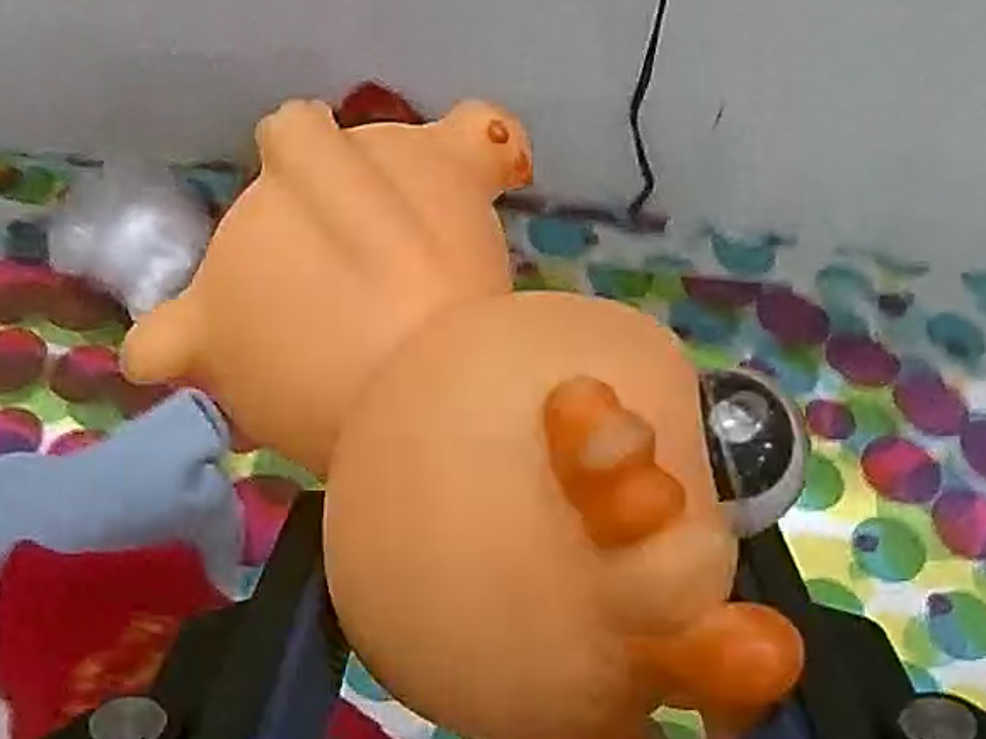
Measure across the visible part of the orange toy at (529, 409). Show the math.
Actual size ~ 4.0 cm
Endpoints: (327, 576), (646, 315)
Apparent size = sqrt((646 - 327)**2 + (576 - 315)**2) = 412 px
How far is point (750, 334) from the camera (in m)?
0.365
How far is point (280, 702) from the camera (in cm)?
8.0
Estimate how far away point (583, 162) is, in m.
0.396
